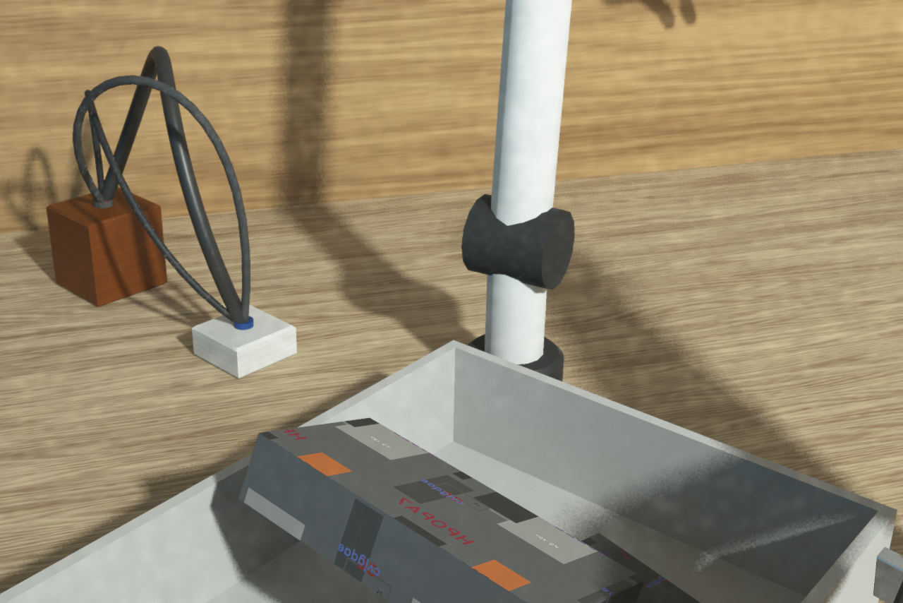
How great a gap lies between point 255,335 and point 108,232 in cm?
17.5

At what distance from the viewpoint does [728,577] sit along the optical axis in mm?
713

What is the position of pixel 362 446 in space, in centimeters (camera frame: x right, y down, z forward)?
(-4.7, 7.6, 64.7)

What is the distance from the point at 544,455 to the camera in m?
0.791

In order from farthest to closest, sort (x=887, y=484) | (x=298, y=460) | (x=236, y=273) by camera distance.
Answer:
(x=236, y=273)
(x=887, y=484)
(x=298, y=460)

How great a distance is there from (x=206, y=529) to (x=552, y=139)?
0.338 m

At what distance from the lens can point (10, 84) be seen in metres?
1.110

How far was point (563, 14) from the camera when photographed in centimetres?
78.6

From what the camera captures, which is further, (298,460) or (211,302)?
(211,302)

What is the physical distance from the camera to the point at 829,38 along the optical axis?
4.441 feet

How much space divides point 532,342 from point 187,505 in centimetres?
30.6

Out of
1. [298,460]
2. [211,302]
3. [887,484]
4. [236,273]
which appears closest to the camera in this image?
[298,460]

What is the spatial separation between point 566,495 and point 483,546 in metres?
0.218

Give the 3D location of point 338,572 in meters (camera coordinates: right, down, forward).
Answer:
(-0.065, 0.156, 0.710)

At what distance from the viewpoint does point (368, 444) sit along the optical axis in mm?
653

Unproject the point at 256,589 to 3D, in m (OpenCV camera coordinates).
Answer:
(-0.110, 0.162, 0.695)

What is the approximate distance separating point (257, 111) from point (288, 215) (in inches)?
4.14

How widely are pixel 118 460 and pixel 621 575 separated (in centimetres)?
37.7

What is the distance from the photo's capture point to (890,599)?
16.84 inches

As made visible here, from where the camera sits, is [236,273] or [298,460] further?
[236,273]

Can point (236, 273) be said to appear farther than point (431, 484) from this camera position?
Yes

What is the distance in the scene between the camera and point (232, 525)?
683 mm

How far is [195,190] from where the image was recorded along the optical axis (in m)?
0.900
